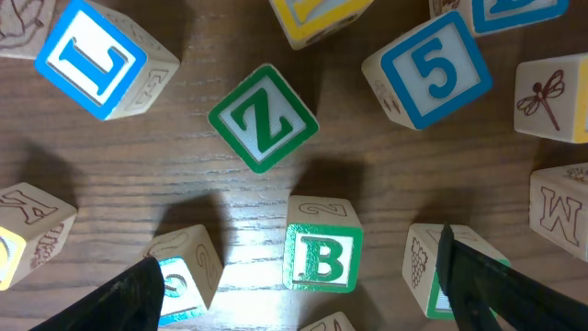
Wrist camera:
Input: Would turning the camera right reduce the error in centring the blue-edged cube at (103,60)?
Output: no
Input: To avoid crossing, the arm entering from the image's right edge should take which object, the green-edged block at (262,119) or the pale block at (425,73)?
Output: the pale block
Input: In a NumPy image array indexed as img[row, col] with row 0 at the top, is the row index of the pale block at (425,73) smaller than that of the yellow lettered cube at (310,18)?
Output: no
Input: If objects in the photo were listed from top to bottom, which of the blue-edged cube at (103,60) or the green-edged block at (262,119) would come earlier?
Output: the blue-edged cube
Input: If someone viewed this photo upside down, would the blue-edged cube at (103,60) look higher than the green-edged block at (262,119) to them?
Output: no
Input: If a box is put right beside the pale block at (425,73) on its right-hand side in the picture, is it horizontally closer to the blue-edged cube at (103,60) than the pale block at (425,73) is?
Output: no
